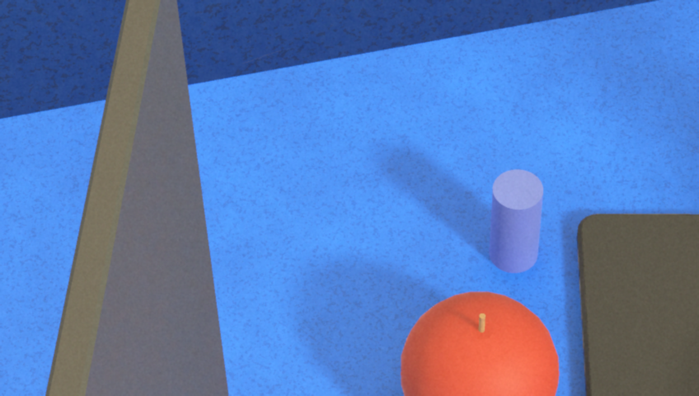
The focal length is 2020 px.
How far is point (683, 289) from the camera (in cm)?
89.6
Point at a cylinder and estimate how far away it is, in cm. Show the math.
Pixel: (515, 220)
Opposite edges: (491, 220), (540, 222)
Span in the image = sqrt((540 - 491)**2 + (222 - 220)**2) = 49 px
True span ~ 2.1 cm
Depth = focal length * true span / span in the image = 2020 * 2.1 / 49 = 86.6 cm
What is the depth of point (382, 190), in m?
0.944
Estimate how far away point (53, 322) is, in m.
0.903
